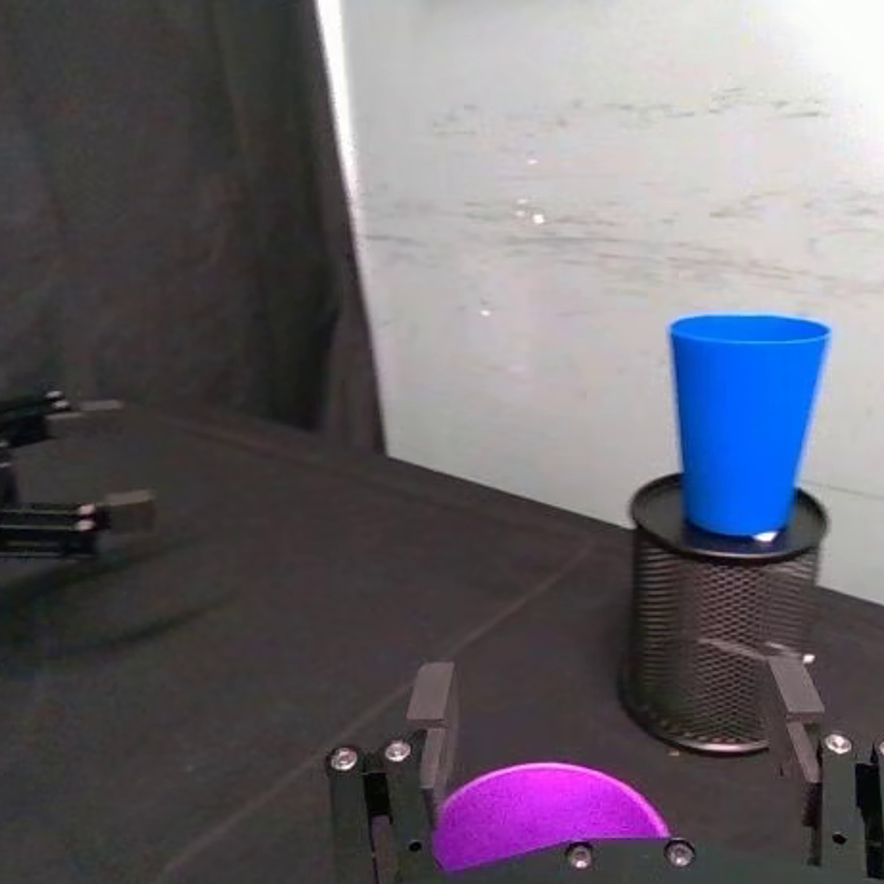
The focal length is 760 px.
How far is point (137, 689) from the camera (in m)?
0.367
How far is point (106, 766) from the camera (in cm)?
31.9
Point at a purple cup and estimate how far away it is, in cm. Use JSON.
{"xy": [528, 806], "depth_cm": 20.8}
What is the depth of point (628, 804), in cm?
19.9
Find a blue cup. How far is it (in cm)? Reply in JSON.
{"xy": [744, 365], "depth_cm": 28.0}
